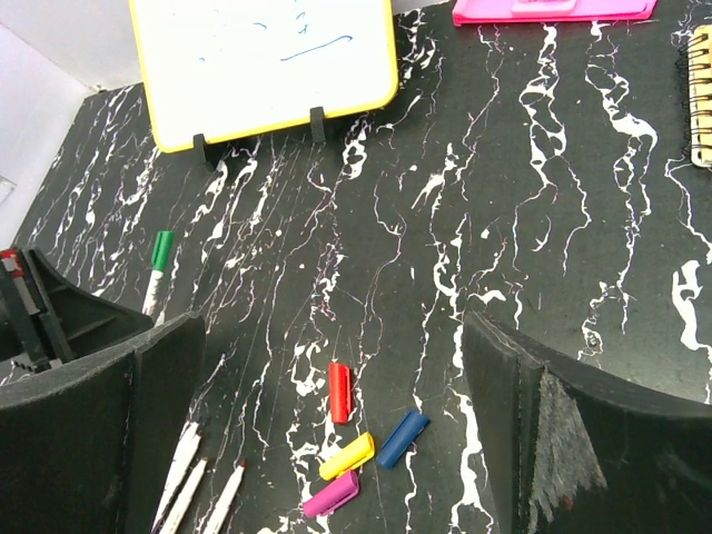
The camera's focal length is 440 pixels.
Question: Cutting the photo along a vertical line between the yellow cap at (357, 453) and the green cap at (164, 241), which half, left or right, would the green cap at (164, 241) end up in?
Answer: left

Question: A box must be placed so both the green cap at (164, 241) and the yellow cap at (357, 453) are to its left in the image. Which one should it sit just beside, the green cap at (164, 241) or the yellow cap at (357, 453)?
Answer: the yellow cap

Question: Suppose the image is rotated 180 degrees. Which of the purple cap at (342, 490) or the red cap at (339, 373) would end up nearer the bottom edge?
Answer: the red cap

Question: Turn the image a quarter turn counterclockwise. Which of the red cap at (339, 373) or the purple cap at (342, 490) would then be further right?
Answer: the purple cap

